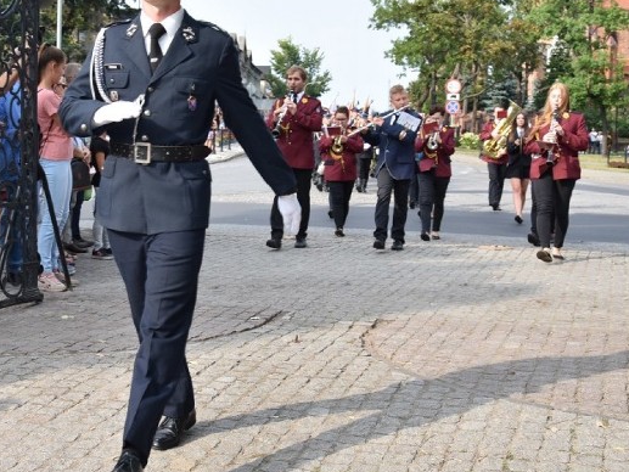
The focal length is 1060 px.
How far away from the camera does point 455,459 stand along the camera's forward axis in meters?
4.67

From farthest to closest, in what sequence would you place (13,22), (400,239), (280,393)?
(400,239) → (13,22) → (280,393)

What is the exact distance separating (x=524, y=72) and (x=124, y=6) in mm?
35118

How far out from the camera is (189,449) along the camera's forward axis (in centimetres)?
469

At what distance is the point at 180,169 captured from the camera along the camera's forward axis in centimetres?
432

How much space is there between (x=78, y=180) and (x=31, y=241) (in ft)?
5.57

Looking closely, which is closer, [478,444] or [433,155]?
[478,444]

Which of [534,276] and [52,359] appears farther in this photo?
[534,276]

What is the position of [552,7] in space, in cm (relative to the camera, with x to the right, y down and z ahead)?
(1439, -1381, 6500)

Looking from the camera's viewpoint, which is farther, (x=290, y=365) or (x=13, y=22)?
(x=13, y=22)

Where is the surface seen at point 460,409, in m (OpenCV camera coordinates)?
(0.73, 0.88, 5.47)

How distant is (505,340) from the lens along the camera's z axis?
24.1 ft

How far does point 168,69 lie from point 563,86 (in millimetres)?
8452

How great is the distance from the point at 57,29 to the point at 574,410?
4191 centimetres

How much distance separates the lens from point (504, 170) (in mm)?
18482

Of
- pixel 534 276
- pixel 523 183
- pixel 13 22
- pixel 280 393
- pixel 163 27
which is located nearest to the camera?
pixel 163 27

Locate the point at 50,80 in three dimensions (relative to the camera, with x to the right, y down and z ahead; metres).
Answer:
(-2.30, -1.35, 9.07)

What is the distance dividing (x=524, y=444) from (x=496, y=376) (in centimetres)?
133

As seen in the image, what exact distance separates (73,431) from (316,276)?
5.54 meters

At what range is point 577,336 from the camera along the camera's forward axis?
24.8ft

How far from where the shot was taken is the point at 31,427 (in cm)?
491

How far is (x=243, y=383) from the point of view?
19.1 feet

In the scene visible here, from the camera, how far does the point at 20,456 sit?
14.8 feet
